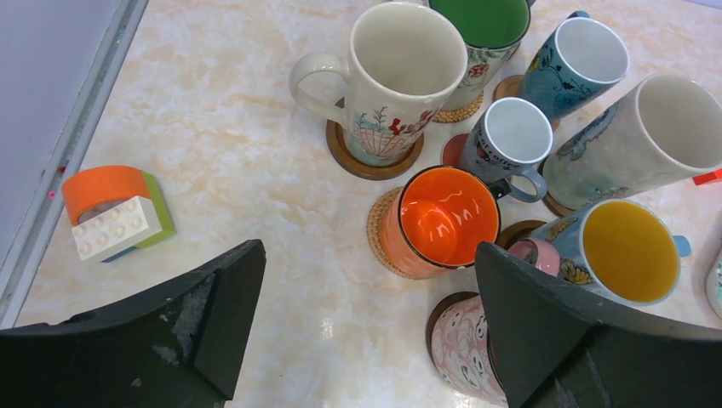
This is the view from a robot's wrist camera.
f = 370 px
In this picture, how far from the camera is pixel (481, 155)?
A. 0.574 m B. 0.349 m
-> B
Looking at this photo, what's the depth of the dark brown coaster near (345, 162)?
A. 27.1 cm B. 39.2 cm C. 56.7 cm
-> B
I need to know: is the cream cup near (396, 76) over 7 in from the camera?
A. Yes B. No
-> A
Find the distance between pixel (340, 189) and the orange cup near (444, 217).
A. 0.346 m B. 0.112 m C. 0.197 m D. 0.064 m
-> B
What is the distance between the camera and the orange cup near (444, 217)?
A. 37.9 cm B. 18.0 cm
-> A
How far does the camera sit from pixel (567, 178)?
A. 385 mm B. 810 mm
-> A
